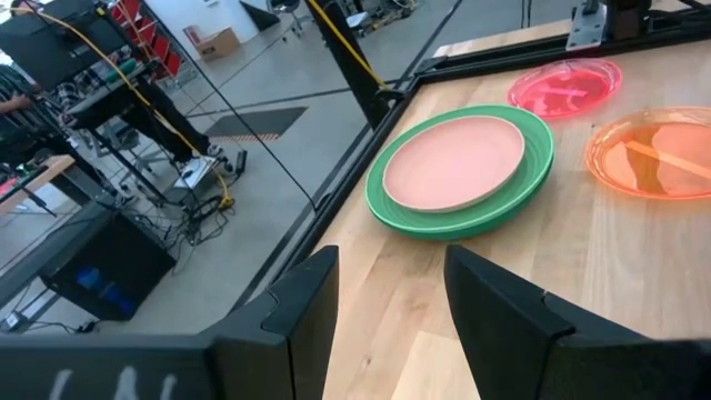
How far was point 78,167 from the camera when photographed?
235.1cm

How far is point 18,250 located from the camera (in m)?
2.846

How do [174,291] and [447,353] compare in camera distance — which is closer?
[447,353]

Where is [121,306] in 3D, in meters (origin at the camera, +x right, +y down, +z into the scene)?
(-1.459, 0.630, 2.195)

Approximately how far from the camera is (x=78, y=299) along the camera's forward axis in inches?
79.79

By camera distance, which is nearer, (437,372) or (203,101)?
(437,372)

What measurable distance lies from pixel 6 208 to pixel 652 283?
9.096 feet

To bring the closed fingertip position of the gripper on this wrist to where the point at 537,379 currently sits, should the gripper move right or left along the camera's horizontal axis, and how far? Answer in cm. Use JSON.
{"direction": "right", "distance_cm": 2.1}

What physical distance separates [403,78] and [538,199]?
113.46 inches

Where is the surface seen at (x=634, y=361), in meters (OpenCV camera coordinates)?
(0.033, 0.019, 0.042)

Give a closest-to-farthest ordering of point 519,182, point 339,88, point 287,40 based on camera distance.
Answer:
point 519,182, point 339,88, point 287,40

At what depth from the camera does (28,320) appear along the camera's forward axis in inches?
88.66

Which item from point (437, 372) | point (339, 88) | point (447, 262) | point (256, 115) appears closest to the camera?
point (447, 262)

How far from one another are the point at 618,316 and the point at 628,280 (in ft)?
0.130

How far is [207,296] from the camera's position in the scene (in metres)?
2.061

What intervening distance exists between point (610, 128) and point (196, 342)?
1.912 feet

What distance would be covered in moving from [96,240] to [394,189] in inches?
88.43

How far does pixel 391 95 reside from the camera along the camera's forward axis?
768mm

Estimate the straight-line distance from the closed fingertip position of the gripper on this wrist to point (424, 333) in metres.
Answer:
0.301

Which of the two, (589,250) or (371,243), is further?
(371,243)

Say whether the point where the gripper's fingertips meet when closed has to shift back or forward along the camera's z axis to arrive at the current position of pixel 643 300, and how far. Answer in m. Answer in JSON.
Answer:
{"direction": "forward", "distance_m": 0.207}

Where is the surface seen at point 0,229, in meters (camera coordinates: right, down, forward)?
(-3.233, 0.231, 3.221)

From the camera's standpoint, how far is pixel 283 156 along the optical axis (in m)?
2.951

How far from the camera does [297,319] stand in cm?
6.2

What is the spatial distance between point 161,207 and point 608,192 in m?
3.228

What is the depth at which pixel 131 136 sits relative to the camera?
10.223 ft

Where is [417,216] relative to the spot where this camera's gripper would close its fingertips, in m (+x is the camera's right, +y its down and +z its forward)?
(0.065, -0.003, 0.351)
